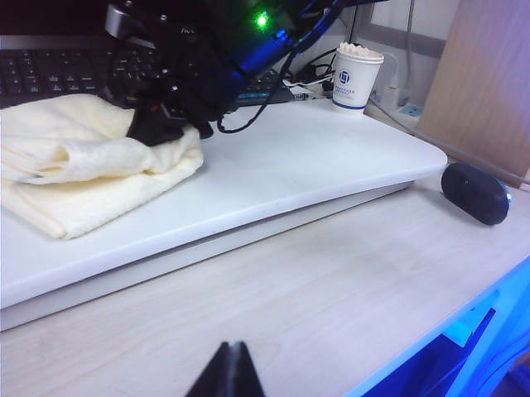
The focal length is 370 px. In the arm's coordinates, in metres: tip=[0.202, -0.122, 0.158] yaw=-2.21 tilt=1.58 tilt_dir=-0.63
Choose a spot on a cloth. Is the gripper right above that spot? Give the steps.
Cloth: at (74, 174)
Going straight down, the gripper lands: below the image
Gap right in the image ≈ -0.131 m
Gap up in the image ≈ 0.181 m
Image right, in the arm's axes = (cos(yaw), sin(yaw)) = (cos(-2.21), sin(-2.21)) = (-0.597, -0.803)
Image up, in the arm's axes = (-sin(yaw), cos(yaw)) = (0.803, -0.597)
Move = gap right × image right + gap up × image up = -0.131 × (-0.597, -0.803) + 0.181 × (0.803, -0.597) = (0.224, -0.003) m
New position = tip + move = (0.202, -0.122) + (0.224, -0.003) = (0.426, -0.125) m
Length of the move = √(0.224² + (-0.003)²) = 0.224 m
Lined up (within 0.02 m)? 0.224 ≥ 0.02, so no
